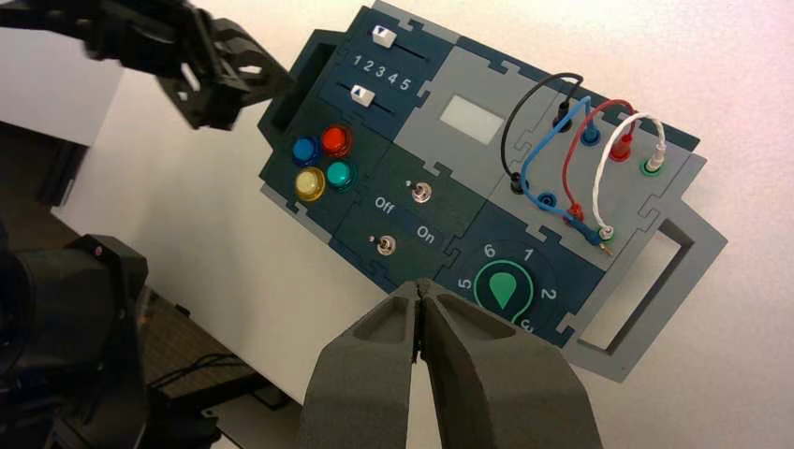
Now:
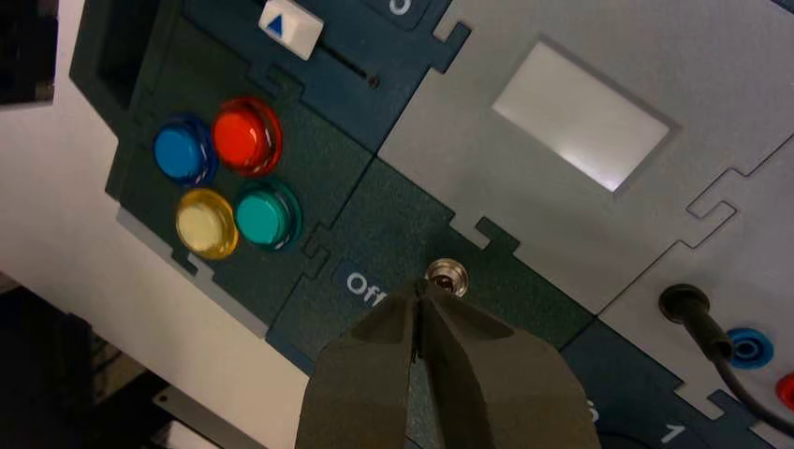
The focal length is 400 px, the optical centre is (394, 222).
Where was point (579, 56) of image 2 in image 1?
[468, 98]
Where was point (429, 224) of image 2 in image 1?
[414, 168]
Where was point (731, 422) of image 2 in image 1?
[550, 241]
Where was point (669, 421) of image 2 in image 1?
[526, 247]
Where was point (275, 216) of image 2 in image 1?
[346, 170]
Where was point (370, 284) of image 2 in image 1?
[386, 201]
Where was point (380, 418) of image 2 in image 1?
on the gripper
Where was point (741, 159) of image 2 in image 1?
[528, 126]
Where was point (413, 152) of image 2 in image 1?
[408, 139]
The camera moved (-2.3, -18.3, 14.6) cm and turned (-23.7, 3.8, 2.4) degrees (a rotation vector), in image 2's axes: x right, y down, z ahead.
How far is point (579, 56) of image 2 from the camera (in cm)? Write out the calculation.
Same point in image 1: (468, 98)
Lens distortion: small
With the camera's turn undone = (468, 98) rotated by (23.7, -3.8, -2.4) degrees = (446, -125)
Parallax in y = -125 − 56 = -181 px
Pixels from centre = -125 − 222 = -347 px
Depth = (focal length × move down − pixels from centre × move ahead) / parallax = (400 × (-18.3) − (-347) × 14.6) / (-181) = (-7320 − (-5066.2)) / (-181) = -2253.8 / (-181) = 12.5 cm
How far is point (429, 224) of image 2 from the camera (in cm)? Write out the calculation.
Same point in image 1: (414, 168)
Lens distortion: small
With the camera's turn undone = (414, 168) rotated by (23.7, -3.8, -2.4) degrees = (382, -22)
Parallax in y = -22 − 224 = -246 px
Pixels from centre = -22 − 222 = -244 px
Depth = (focal length × move down − pixels from centre × move ahead) / parallax = (400 × (-18.3) − (-244) × 14.6) / (-246) = (-7320 − (-3562.4)) / (-246) = -3757.6 / (-246) = 15.3 cm
